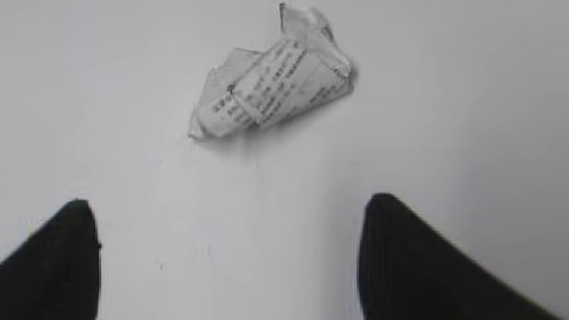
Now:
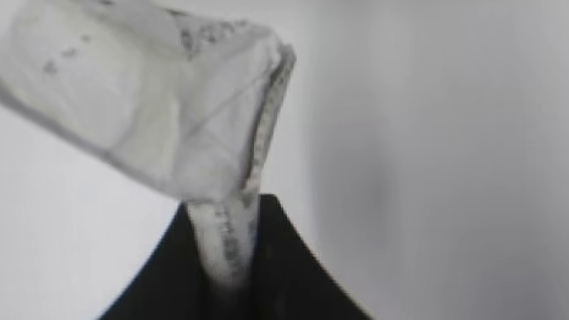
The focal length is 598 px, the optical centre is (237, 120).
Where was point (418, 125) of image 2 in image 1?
[528, 29]
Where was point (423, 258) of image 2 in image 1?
[525, 151]
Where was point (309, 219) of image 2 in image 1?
[418, 106]
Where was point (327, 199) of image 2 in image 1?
[437, 90]
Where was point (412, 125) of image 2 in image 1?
[523, 28]
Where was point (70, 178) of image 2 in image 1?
[210, 54]
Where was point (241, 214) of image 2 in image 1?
moved
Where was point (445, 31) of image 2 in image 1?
out of view
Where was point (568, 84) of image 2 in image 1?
out of view
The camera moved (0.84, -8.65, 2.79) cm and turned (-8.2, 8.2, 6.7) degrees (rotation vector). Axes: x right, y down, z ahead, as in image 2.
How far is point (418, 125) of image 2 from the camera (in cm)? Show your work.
Same point in image 1: (528, 29)
Lens distortion: small
Without the rotation = (528, 29) rotated by (8.2, -8.2, -6.7) degrees = (420, -82)
Disparity in y = -82 - 125 = -207 px
Pixels from centre = -82 - 120 = -202 px
Depth = (focal length × move down - pixels from centre × move ahead) / disparity = (598 × (-8.65) - (-202) × 2.79) / (-207) = (-5172.7 - (-563.58)) / (-207) = -4609.12 / (-207) = 22.3 cm
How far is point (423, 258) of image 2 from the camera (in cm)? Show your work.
Same point in image 1: (525, 151)
Lens distortion: small
Without the rotation = (525, 151) rotated by (8.2, -8.2, -6.7) degrees = (424, 39)
Disparity in y = 39 - 258 = -219 px
Pixels from centre = 39 - 120 = -81 px
Depth = (focal length × move down - pixels from centre × move ahead) / disparity = (598 × (-8.65) - (-81) × 2.79) / (-219) = (-5172.7 - (-225.99)) / (-219) = -4946.71 / (-219) = 22.6 cm
